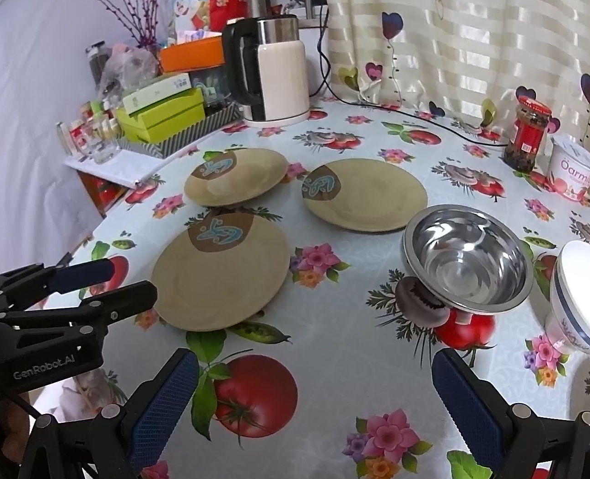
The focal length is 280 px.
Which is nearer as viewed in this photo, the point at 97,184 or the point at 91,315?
the point at 91,315

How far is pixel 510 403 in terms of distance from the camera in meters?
0.144

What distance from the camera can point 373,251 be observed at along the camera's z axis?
0.903ft

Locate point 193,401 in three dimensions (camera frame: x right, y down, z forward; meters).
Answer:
(-0.083, 0.125, 0.185)

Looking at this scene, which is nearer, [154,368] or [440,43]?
[154,368]

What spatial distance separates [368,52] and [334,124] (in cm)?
23.1

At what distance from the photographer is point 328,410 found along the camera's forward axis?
17.3 centimetres

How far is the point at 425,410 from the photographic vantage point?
0.160m

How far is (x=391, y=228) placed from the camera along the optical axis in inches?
10.80

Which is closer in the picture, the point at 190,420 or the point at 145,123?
the point at 190,420

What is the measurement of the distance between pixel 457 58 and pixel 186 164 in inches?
22.76

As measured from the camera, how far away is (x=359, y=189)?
343mm

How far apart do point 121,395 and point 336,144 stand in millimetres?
460

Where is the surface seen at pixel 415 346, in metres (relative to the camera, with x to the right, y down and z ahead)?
(0.096, 0.084, 0.198)

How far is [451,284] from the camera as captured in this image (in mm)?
234

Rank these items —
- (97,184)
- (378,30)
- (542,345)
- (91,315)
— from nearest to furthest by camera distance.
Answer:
(91,315)
(542,345)
(378,30)
(97,184)

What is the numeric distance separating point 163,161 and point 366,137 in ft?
1.296

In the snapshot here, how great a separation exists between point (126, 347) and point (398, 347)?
0.251m

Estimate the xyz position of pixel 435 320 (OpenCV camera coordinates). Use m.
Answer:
(0.120, 0.067, 0.212)

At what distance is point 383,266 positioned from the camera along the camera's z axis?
0.854 ft

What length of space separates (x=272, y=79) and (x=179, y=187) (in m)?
0.267

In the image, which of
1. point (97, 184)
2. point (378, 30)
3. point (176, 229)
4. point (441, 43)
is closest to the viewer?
point (176, 229)

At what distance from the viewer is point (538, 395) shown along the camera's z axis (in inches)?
5.47
